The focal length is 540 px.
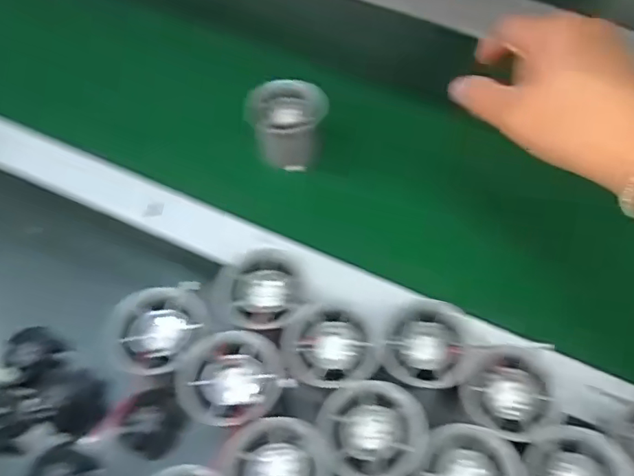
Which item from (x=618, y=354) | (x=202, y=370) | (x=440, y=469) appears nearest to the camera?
(x=440, y=469)

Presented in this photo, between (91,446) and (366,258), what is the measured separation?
0.795 ft

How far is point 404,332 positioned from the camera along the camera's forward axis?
0.344 meters

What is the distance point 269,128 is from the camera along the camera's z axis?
1.451 ft

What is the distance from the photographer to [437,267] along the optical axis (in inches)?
17.69

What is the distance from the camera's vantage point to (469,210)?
44.9 cm

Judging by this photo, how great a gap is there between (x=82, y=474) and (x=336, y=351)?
17.7cm

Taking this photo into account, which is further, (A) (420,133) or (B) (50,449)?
(A) (420,133)

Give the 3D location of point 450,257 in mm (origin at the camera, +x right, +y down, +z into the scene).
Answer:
(112, 16, 449)

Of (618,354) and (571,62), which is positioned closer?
(571,62)

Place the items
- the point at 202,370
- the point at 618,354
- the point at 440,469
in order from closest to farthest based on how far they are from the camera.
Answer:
1. the point at 440,469
2. the point at 202,370
3. the point at 618,354

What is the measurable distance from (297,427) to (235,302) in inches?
3.58

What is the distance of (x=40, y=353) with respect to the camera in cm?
38.5

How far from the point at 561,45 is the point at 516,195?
157 mm

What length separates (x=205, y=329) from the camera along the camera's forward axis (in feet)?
1.130

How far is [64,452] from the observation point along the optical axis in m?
0.349

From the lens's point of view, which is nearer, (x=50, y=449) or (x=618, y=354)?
(x=50, y=449)

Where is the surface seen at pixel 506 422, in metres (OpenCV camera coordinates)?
(0.114, 0.110, 0.317)

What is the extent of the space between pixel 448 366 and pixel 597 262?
0.573 ft

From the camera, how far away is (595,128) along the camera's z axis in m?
0.292

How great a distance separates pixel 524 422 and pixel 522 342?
0.049m

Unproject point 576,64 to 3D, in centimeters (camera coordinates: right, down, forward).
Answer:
(14.8, -9.9, 30.3)

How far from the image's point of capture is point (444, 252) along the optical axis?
450 millimetres
